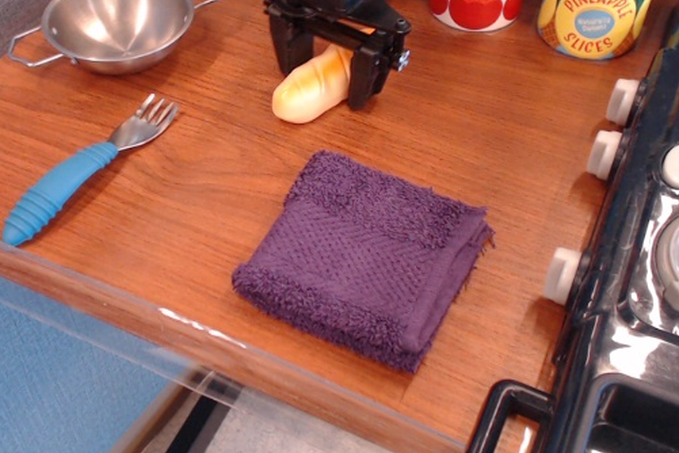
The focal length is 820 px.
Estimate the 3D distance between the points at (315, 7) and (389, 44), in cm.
4.9
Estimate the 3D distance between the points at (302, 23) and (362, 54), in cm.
5.3
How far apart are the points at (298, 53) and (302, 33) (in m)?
0.015
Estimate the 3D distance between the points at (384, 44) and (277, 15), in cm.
7.3
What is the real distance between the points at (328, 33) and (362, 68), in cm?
3.4
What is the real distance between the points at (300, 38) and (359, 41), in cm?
5.5
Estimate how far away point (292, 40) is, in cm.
52.3
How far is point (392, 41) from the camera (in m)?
0.473
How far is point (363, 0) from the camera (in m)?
0.487
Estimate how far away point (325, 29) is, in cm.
50.0
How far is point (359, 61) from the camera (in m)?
0.483
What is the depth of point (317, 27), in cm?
50.4
